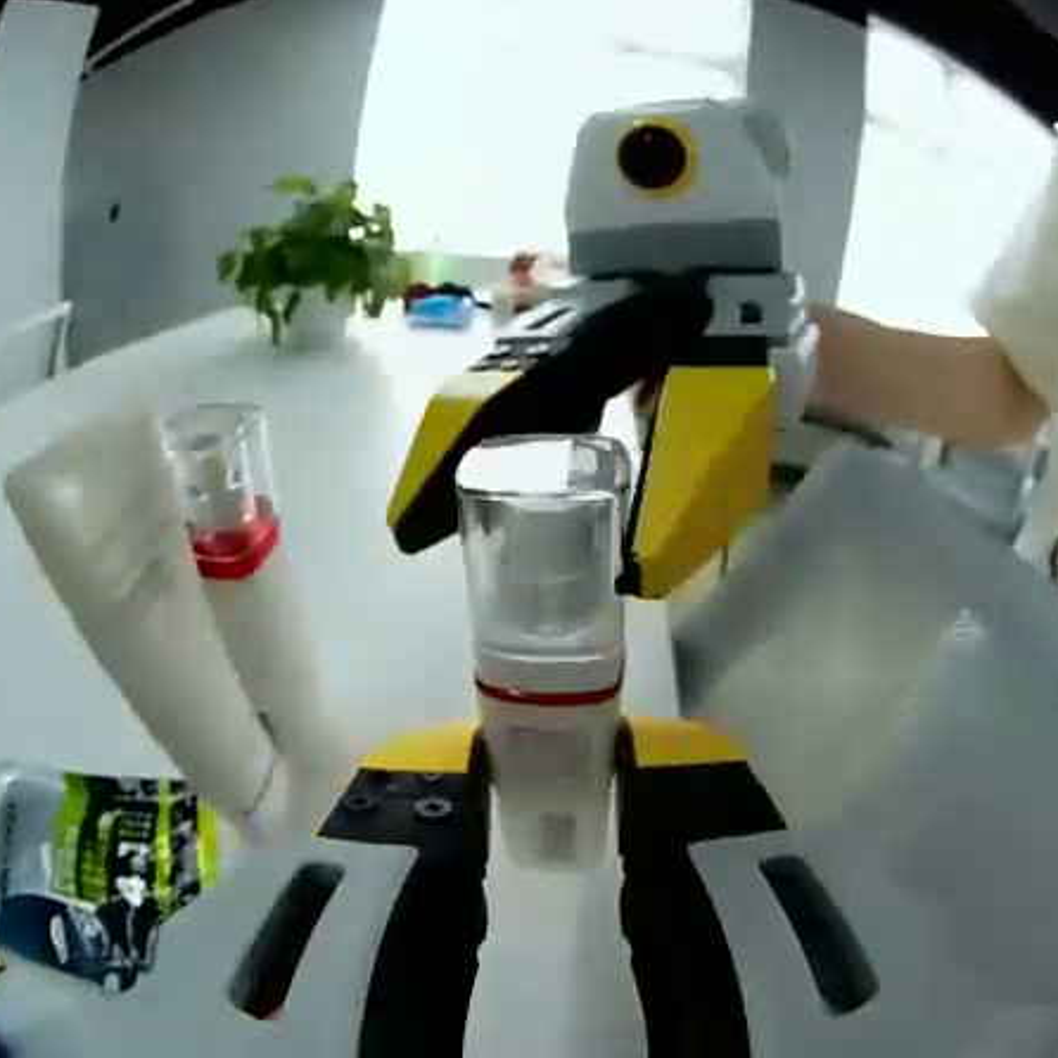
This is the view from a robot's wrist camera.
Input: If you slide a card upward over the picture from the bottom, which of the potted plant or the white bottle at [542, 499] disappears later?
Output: the potted plant
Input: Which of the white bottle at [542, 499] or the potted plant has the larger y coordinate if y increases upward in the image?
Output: the potted plant
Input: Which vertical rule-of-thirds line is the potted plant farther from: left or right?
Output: right
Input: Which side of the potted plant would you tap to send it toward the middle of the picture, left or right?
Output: left
